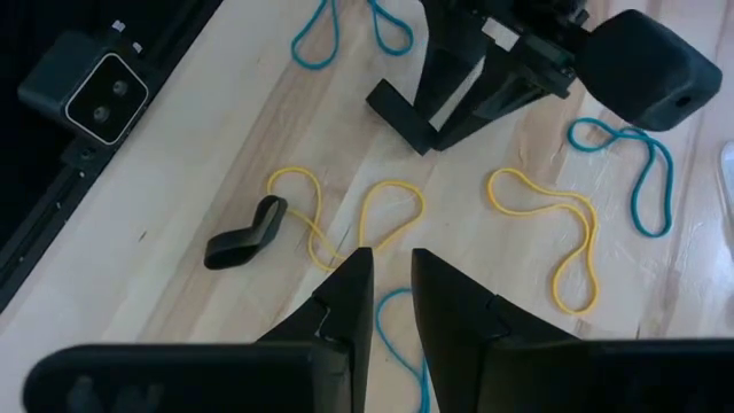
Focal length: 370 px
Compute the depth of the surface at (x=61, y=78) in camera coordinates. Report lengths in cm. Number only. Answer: 18.4
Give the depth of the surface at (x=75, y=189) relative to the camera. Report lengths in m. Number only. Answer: 0.223
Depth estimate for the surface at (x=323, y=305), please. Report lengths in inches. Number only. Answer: 2.7
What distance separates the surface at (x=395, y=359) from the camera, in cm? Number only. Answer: 22.8
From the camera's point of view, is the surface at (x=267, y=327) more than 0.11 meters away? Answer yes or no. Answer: Yes
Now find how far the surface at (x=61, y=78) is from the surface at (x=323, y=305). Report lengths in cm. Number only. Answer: 20.1
